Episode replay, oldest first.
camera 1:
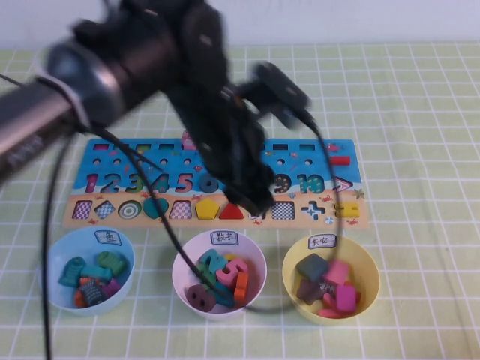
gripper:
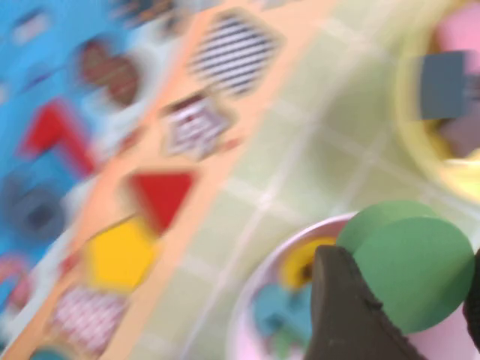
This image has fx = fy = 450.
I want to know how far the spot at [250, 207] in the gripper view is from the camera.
Approximately 245mm.
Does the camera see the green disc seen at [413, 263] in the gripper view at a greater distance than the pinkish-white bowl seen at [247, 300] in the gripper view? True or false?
false
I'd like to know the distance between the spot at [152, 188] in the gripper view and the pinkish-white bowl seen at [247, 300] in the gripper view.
77mm or so.
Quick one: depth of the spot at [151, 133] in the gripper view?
It's about 242mm away.
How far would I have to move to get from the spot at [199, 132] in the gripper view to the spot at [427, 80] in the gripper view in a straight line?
That's roughly 117mm.
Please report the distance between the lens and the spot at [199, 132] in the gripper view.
About 242mm from the camera.
